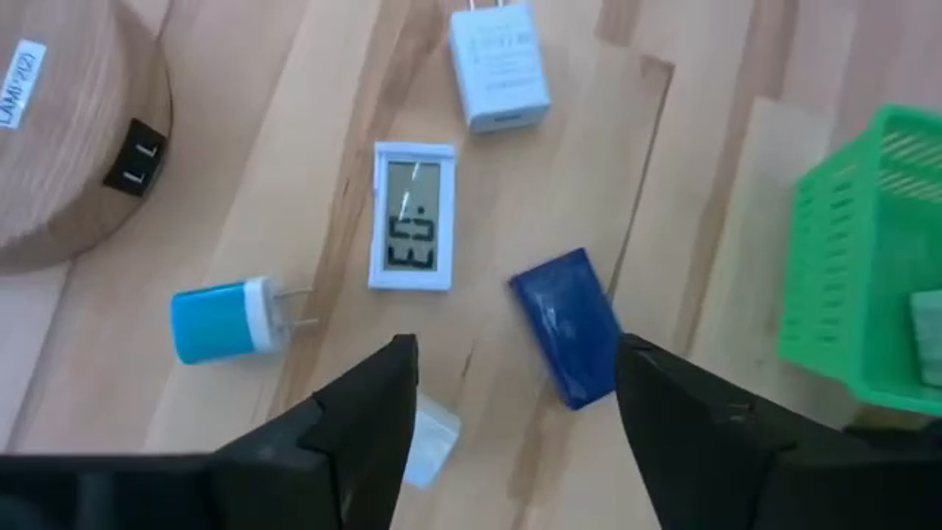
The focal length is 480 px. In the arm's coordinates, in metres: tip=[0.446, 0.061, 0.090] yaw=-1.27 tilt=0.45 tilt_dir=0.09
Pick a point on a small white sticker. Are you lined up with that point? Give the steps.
Small white sticker: at (31, 50)
Going straight down, the gripper lands at: (476, 334)
Error right in the image ≈ -0.165 m
Error up in the image ≈ 0.106 m
Image right, in the arm's axes = (cos(yaw), sin(yaw)) = (cos(-1.27), sin(-1.27)) = (0.296, -0.955)
Image up, in the arm's axes = (-sin(yaw), cos(yaw)) = (0.955, 0.296)
Move = error right × image right + error up × image up = -0.165 × (0.296, -0.955) + 0.106 × (0.955, 0.296) = (0.052, 0.189) m
Target = tip + move = (0.446, 0.061) + (0.052, 0.189) = (0.498, 0.250) m
Length of the move = √(0.052² + 0.189²) = 0.196 m
Lined up (within 0.02 m)? 0.196 ≥ 0.02, so no
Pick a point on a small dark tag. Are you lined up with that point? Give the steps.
Small dark tag: at (133, 174)
Going straight down, the gripper lands at: (476, 334)
Error right in the image ≈ -0.139 m
Error up in the image ≈ 0.066 m
Image right, in the arm's axes = (cos(yaw), sin(yaw)) = (cos(-1.27), sin(-1.27)) = (0.296, -0.955)
Image up, in the arm's axes = (-sin(yaw), cos(yaw)) = (0.955, 0.296)
Move = error right × image right + error up × image up = -0.139 × (0.296, -0.955) + 0.066 × (0.955, 0.296) = (0.022, 0.152) m
Target = tip + move = (0.446, 0.061) + (0.022, 0.152) = (0.468, 0.213) m
Length of the move = √(0.022² + 0.152²) = 0.154 m
Lined up (within 0.02 m)? 0.154 ≥ 0.02, so no
